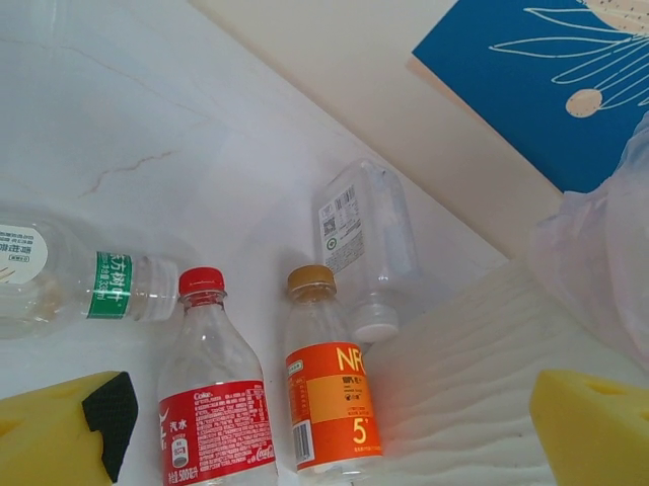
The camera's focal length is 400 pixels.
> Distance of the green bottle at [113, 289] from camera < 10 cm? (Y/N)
N.
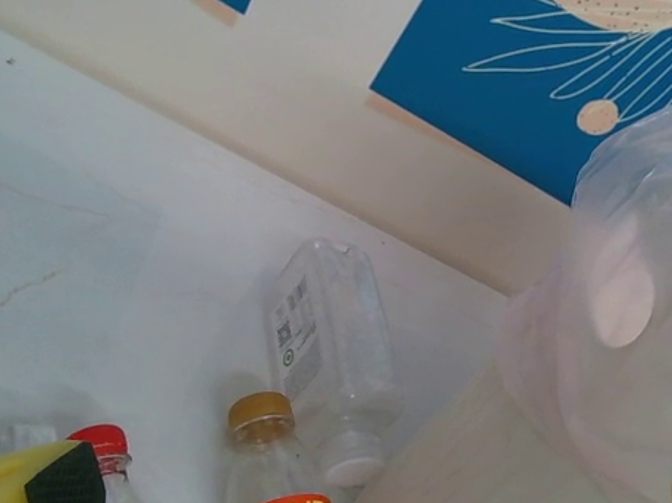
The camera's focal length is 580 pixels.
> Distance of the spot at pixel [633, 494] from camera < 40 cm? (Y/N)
Y.
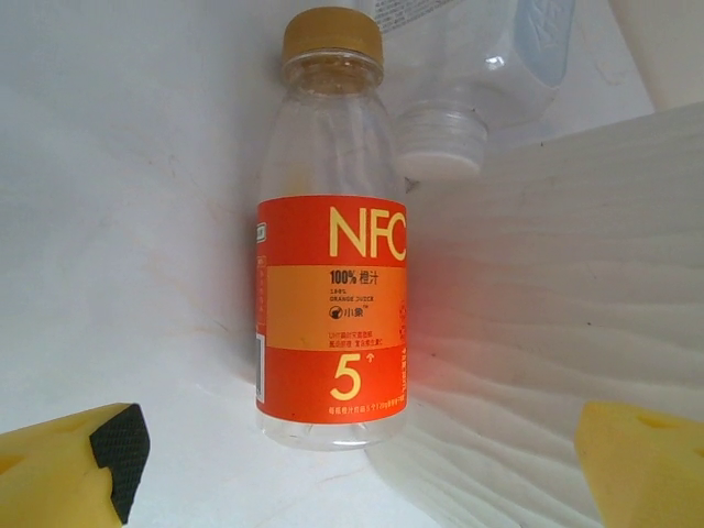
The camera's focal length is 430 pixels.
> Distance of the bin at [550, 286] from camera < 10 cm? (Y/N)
N.
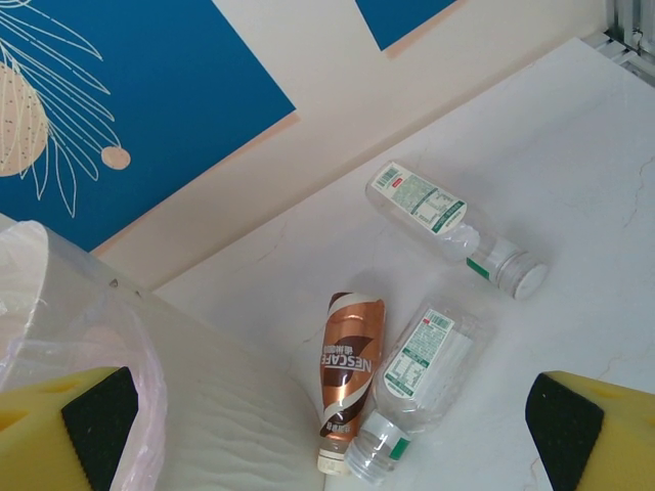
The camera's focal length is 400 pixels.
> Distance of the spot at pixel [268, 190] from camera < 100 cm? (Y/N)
Y.
